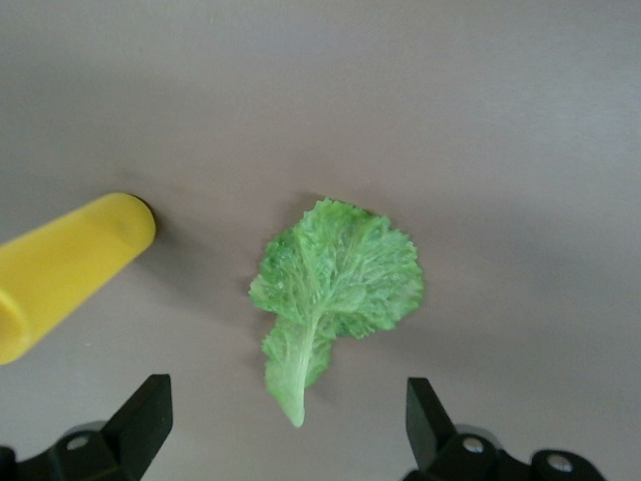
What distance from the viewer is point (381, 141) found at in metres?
0.268

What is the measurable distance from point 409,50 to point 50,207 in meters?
0.278

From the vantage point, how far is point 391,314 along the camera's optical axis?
0.296 metres

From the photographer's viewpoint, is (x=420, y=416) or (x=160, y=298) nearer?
(x=420, y=416)

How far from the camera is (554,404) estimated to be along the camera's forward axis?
1.113 feet

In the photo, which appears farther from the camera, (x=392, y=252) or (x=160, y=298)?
(x=160, y=298)

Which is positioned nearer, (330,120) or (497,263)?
(330,120)

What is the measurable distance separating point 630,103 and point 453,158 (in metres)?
0.112

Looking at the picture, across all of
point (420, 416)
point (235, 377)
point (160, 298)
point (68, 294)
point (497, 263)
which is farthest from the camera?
point (235, 377)

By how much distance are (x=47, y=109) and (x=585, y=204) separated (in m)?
0.376

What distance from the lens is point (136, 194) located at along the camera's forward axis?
28.9cm

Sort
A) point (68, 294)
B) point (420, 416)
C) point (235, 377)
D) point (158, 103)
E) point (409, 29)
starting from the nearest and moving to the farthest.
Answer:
point (420, 416), point (68, 294), point (409, 29), point (158, 103), point (235, 377)

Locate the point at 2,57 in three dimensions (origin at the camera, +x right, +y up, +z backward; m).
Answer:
(-0.209, 0.120, -0.261)

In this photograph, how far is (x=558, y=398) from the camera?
1.104 ft

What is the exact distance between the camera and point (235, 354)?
33.6cm

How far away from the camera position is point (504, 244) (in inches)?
11.40

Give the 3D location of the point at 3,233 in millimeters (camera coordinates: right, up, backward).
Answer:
(-245, 5, -307)

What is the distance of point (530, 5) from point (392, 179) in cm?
13.0

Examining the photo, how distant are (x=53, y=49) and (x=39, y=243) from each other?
14.0cm

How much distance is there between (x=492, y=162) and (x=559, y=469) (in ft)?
0.702

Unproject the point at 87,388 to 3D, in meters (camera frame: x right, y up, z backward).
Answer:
(-0.211, -0.134, -0.359)

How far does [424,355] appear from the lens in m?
0.327

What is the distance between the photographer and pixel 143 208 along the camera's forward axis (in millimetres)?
285
